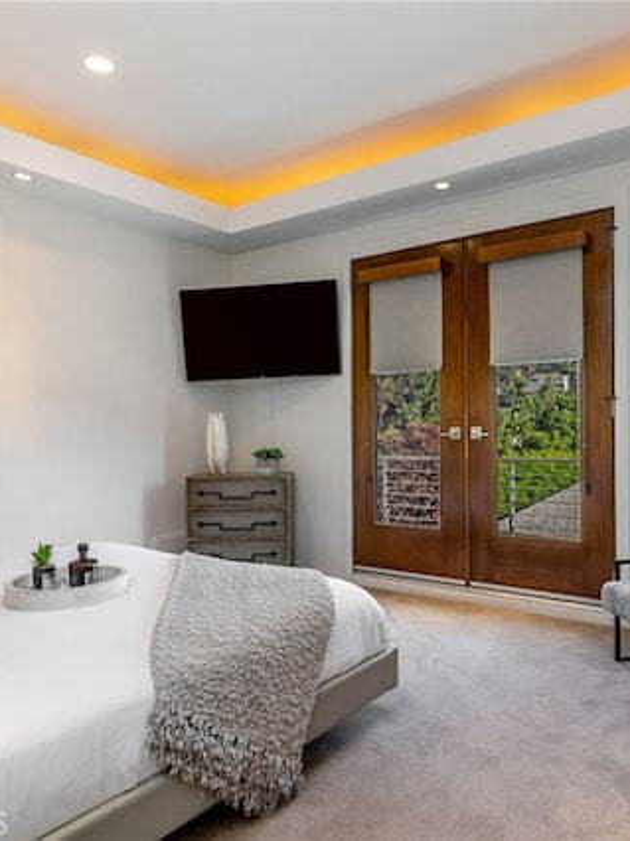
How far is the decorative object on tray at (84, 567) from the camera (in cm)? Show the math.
Edges: (87, 542), (73, 586)
True size ≈ 17.5 cm
Apparent size = √((87 − 73)² + (586 − 542)²) = 46 px
Focal length ≈ 650 px
Depth = focal length × true size / apparent size = 650 × 17.5 / 46 = 247.3 cm
